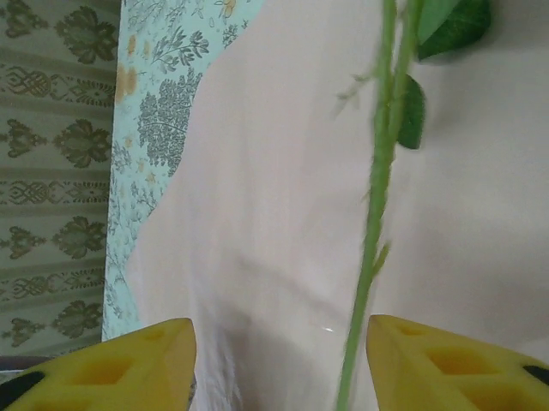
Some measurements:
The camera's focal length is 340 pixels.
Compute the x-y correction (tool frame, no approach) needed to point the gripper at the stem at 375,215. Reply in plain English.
Translate 0.044 m right and 0.003 m up.

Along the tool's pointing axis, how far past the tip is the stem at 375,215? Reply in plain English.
I'd say 0.067 m.

